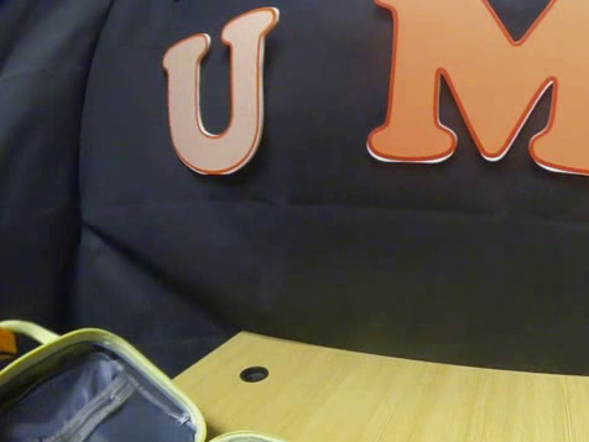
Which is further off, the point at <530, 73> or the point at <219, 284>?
For the point at <530, 73> versus the point at <219, 284>, the deeper object is the point at <219, 284>.
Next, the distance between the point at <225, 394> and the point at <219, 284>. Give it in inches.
From the point at <225, 394> to the point at <219, 284> it is 9.2 inches.
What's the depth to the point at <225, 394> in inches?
From the lens, the point at <225, 394> is about 23.6 inches away.
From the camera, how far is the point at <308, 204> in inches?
The depth of the point at <308, 204> is 23.4 inches.
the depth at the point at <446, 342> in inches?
The camera sees the point at <446, 342> at a depth of 22.0 inches.
